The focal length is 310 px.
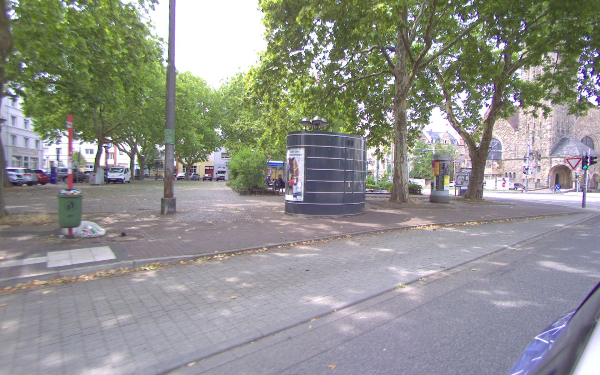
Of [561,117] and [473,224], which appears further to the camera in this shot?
[561,117]

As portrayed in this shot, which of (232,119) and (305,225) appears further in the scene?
(232,119)

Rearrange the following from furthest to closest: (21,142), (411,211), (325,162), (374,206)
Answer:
(21,142), (374,206), (411,211), (325,162)

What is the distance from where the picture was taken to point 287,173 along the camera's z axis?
10720 millimetres

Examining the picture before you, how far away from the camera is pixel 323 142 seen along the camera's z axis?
33.3 feet

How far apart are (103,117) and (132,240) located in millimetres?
37828

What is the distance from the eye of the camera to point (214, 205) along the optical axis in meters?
12.6

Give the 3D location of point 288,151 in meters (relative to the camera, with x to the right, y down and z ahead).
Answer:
(-0.26, -1.09, 10.62)

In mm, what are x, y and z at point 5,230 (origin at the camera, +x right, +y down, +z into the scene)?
(-6129, 948, 6536)

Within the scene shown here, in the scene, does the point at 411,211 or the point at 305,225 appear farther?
the point at 411,211

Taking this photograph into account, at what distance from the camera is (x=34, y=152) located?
56.1 metres

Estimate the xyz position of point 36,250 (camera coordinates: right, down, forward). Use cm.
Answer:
(-446, 109, 532)

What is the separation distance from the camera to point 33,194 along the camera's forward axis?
54.0 feet

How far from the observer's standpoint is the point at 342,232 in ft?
27.6

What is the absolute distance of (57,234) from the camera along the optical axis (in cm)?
659

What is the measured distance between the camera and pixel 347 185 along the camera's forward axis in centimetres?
1056

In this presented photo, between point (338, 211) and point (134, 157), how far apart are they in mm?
47337

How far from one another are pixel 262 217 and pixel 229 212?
1557 mm

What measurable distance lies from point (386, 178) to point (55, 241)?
114ft

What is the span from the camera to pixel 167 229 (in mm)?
7535

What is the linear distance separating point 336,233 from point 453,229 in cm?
400

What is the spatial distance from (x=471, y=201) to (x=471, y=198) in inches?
55.6

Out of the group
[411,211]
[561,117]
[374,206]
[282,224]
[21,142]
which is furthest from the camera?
[561,117]
